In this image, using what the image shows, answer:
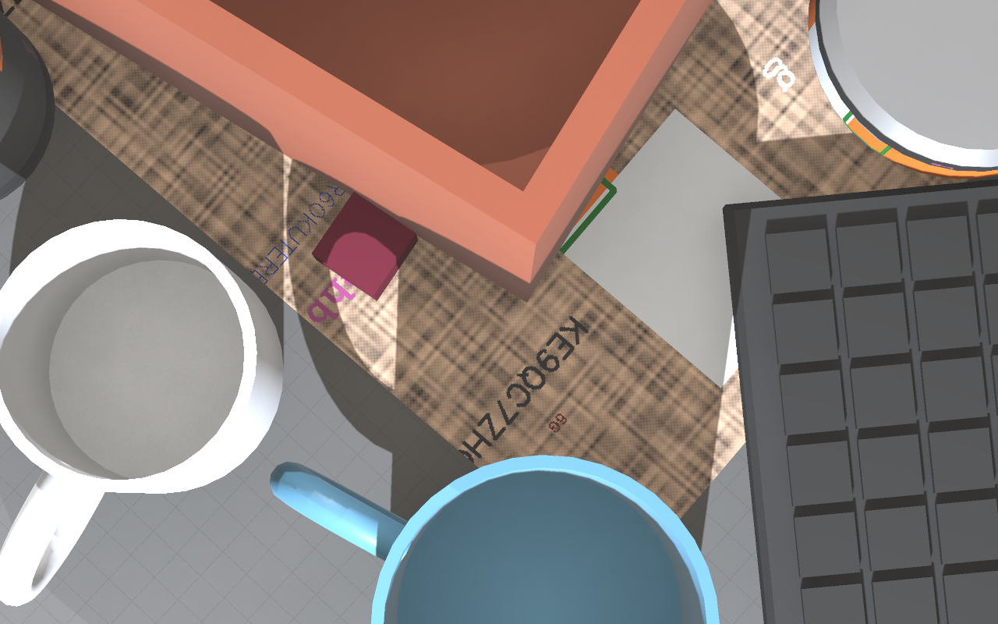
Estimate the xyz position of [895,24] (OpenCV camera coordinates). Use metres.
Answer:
(0.104, -0.075, 0.711)

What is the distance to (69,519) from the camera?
0.712 m

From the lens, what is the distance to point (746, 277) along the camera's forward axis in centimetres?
72.8

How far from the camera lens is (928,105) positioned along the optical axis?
71.0cm

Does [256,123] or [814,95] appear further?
[814,95]

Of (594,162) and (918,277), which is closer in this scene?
(594,162)

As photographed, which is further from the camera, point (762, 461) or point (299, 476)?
point (762, 461)

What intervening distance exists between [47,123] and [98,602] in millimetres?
131

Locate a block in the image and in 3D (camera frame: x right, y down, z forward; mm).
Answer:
(365, 246), at (-36, -18, 722)

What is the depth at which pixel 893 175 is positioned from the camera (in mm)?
744

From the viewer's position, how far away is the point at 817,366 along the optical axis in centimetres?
72.6

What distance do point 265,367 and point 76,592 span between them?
0.098 meters

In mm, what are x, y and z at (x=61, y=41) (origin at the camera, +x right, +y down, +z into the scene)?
(-120, -74, 746)

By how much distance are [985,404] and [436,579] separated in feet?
0.507

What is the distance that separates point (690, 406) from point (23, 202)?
0.627 feet

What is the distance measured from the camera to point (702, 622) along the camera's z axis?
65.6 cm

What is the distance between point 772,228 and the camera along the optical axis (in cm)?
72.9

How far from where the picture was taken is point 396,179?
617mm
